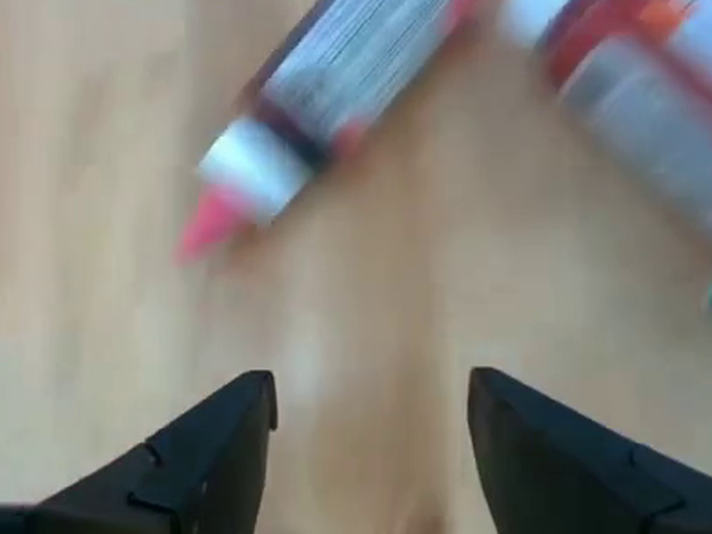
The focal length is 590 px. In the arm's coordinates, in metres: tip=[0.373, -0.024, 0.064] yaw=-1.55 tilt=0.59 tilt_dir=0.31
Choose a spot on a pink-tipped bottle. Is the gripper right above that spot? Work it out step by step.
Pink-tipped bottle: pixel (334, 88)
Going straight down, the gripper lands at: (397, 407)
Gap right in the picture ≈ -0.011 m
Gap up in the picture ≈ 0.082 m
Picture right, in the arm's axes = (cos(yaw), sin(yaw)) = (cos(-1.55), sin(-1.55)) = (0.021, -1.000)
Picture up, in the arm's axes = (-sin(yaw), cos(yaw)) = (1.000, 0.021)
Move = gap right × picture right + gap up × picture up = -0.011 × (0.021, -1.000) + 0.082 × (1.000, 0.021) = (0.082, 0.013) m
Goal = tip + move = (0.373, -0.024) + (0.082, 0.013) = (0.455, -0.011) m
Distance to move = √(0.082² + 0.013²) = 0.083 m
Lined up (within 0.02 m)? 0.083 ≥ 0.02, so no
